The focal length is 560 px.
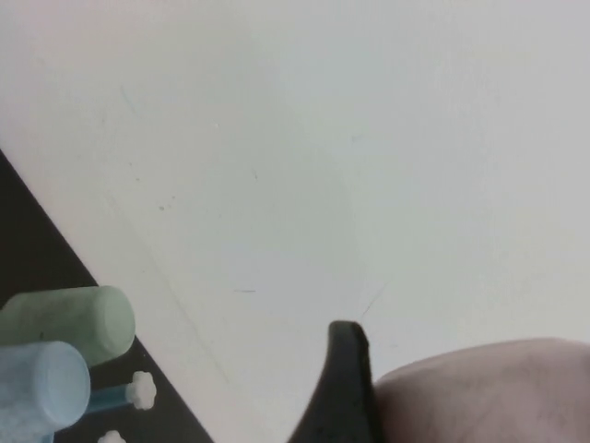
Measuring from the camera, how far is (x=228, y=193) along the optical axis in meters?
0.474

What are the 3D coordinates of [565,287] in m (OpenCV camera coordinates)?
(0.217, 0.049, 0.458)

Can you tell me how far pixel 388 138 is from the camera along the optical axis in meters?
0.431

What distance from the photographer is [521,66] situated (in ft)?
1.299

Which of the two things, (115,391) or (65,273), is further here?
(65,273)

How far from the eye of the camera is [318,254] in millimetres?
481

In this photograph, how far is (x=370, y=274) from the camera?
1.577 feet

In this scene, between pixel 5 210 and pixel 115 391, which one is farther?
pixel 5 210

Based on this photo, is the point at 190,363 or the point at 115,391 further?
the point at 190,363

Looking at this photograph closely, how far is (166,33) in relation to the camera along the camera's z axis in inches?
17.10

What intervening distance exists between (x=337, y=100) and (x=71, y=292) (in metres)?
0.235

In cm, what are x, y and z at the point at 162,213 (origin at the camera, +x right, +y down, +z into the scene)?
(-11.8, -1.1, 49.3)

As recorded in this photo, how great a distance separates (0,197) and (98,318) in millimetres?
190

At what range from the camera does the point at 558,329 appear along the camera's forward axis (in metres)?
0.475

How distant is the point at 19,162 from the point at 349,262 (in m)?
0.305

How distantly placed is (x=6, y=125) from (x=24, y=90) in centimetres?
3.7

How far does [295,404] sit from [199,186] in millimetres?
238

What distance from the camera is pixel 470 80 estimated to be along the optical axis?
0.405m

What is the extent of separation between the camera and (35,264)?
0.478m

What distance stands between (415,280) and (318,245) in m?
0.087

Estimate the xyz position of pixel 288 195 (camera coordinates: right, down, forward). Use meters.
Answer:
(-0.007, -0.026, 0.465)
